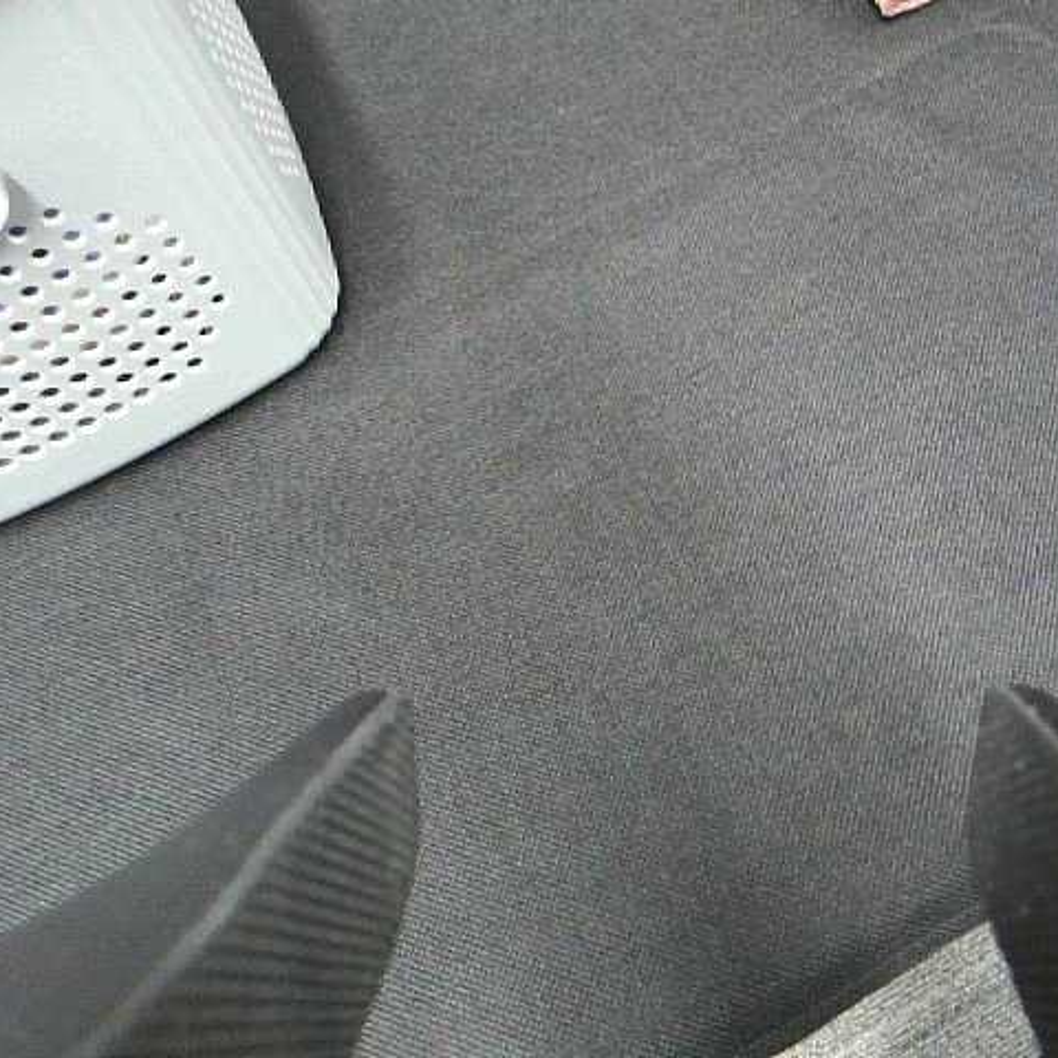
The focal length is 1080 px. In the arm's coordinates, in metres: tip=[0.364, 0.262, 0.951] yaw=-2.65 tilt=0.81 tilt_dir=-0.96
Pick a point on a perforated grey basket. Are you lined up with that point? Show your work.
Perforated grey basket: pixel (124, 265)
Where the gripper would land if it went straight down: (768, 910)
Gap right in the image ≈ -0.193 m
Gap up in the image ≈ 0.183 m
Image right, in the arm's axes = (cos(yaw), sin(yaw)) = (cos(-2.65), sin(-2.65)) = (-0.882, -0.472)
Image up, in the arm's axes = (-sin(yaw), cos(yaw)) = (0.472, -0.882)
Move = gap right × image right + gap up × image up = -0.193 × (-0.882, -0.472) + 0.183 × (0.472, -0.882) = (0.257, -0.070) m
New position = tip + move = (0.364, 0.262) + (0.257, -0.070) = (0.621, 0.192) m
Distance to move = √(0.257² + (-0.070)²) = 0.266 m
Lined up (within 0.02 m)? 0.266 ≥ 0.02, so no
